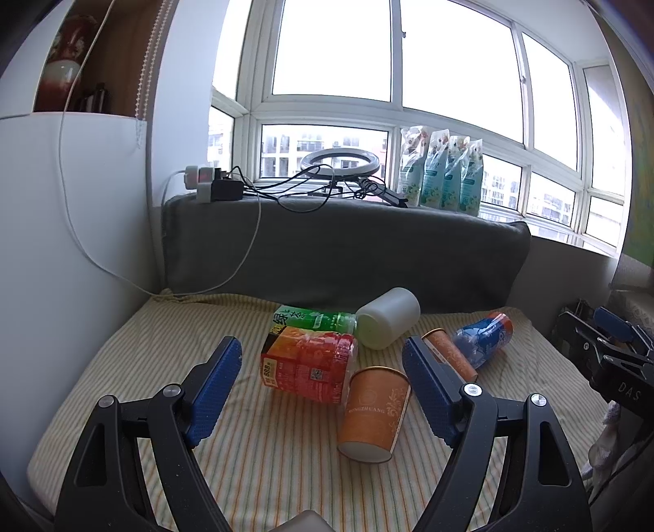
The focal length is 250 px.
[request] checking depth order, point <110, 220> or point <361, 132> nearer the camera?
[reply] point <110, 220>
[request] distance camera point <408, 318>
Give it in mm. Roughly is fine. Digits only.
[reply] 361
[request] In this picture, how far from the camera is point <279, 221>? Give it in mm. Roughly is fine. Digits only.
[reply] 441
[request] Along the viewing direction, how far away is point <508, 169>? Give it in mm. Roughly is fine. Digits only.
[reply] 1089
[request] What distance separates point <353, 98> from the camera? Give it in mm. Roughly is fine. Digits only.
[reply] 979
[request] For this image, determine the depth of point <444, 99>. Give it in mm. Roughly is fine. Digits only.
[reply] 980
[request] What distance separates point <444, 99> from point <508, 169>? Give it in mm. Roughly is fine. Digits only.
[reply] 554
